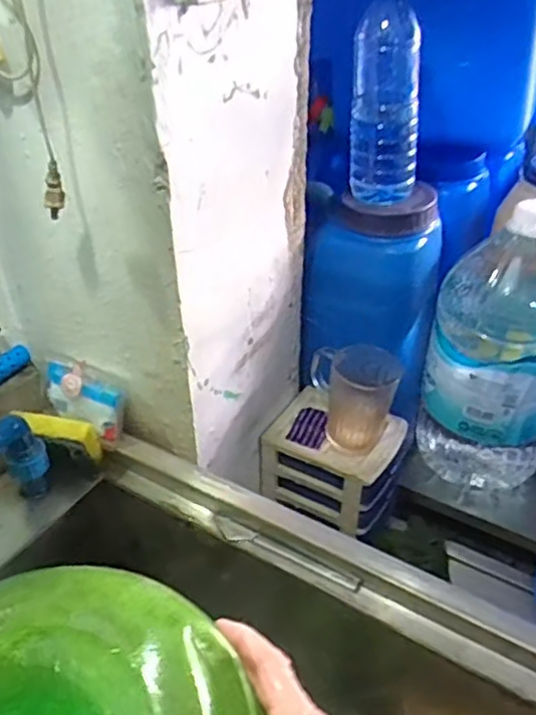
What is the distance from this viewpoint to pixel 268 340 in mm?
856

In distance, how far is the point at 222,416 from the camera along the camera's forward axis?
2.652ft

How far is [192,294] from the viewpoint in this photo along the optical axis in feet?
2.18

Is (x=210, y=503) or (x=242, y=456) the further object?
(x=242, y=456)

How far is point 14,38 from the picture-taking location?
586 mm

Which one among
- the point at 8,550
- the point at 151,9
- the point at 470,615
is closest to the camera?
the point at 151,9

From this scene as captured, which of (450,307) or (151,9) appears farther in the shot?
(450,307)

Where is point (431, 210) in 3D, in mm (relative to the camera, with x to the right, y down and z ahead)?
(213, -192, 882)

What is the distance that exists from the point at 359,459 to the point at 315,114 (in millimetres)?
571

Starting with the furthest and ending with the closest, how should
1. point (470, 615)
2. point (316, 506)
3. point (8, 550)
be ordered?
point (316, 506) → point (8, 550) → point (470, 615)

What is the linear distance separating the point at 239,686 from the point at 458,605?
292mm

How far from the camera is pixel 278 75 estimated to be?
687mm

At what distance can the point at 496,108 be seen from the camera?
3.243 feet

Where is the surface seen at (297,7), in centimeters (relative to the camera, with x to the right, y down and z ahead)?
(2.9, -34.9, 67.9)

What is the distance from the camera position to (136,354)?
73.1 cm

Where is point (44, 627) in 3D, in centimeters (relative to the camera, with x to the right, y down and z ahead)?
(-13.2, 15.9, 38.7)

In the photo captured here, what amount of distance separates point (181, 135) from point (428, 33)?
1.809 ft

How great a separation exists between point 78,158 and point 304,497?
554mm

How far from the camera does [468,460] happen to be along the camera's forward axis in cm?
104.5

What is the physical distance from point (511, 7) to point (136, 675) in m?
0.92

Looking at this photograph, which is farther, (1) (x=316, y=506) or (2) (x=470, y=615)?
(1) (x=316, y=506)

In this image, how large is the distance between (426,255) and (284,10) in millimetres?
376

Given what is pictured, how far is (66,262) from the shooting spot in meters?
0.71
